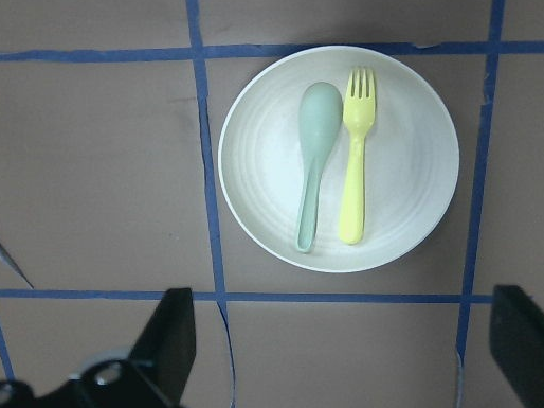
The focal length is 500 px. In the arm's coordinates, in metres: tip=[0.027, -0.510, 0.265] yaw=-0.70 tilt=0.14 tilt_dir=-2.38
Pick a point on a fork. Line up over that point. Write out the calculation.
Fork: pixel (359, 100)
Going straight down, the gripper lands at: (331, 115)
Error right in the picture: about 0.022 m
Error up in the picture: about 0.012 m
Picture right, in the arm's axes = (cos(yaw), sin(yaw)) = (cos(-0.70), sin(-0.70)) = (0.765, -0.644)
Picture up, in the arm's axes = (-sin(yaw), cos(yaw)) = (0.644, 0.765)
Move = error right * picture right + error up * picture up = 0.022 * (0.765, -0.644) + 0.012 * (0.644, 0.765) = (0.025, -0.005) m
Goal = tip + move = (0.027, -0.510) + (0.025, -0.005) = (0.052, -0.515) m
Length of the move = sqrt(0.025^2 + (-0.005)^2) = 0.025 m
Already lined up (within 0.02 m)? 0.025 >= 0.02, so no
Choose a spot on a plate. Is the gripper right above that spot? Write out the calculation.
Plate: pixel (411, 142)
Going straight down, the gripper lands at: (331, 115)
Error right in the picture: about 0.069 m
Error up in the picture: about -0.028 m
Picture right, in the arm's axes = (cos(yaw), sin(yaw)) = (cos(-0.70), sin(-0.70)) = (0.765, -0.644)
Picture up, in the arm's axes = (-sin(yaw), cos(yaw)) = (0.644, 0.765)
Move = error right * picture right + error up * picture up = 0.069 * (0.765, -0.644) + (-0.028) * (0.644, 0.765) = (0.035, -0.066) m
Goal = tip + move = (0.027, -0.510) + (0.035, -0.066) = (0.062, -0.576) m
Length of the move = sqrt(0.035^2 + (-0.066)^2) = 0.075 m
Lined up (within 0.02 m)? 0.075 >= 0.02, so no
